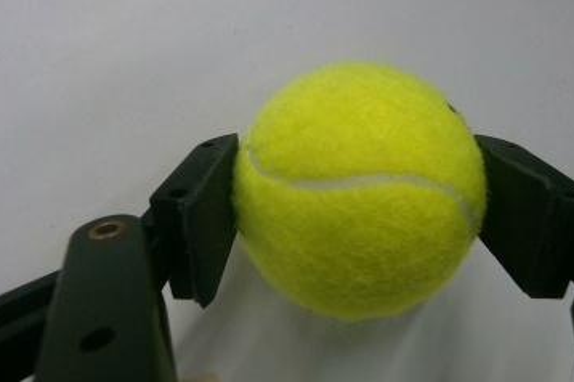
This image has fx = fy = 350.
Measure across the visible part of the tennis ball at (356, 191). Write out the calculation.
True size ≈ 6.5 cm
Opposite edges: (292, 300), (422, 82)
Apparent size = sqrt((422 - 292)^2 + (300 - 82)^2) = 254 px
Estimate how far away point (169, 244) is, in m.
0.07
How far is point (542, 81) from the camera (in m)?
0.19
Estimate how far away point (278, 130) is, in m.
0.08
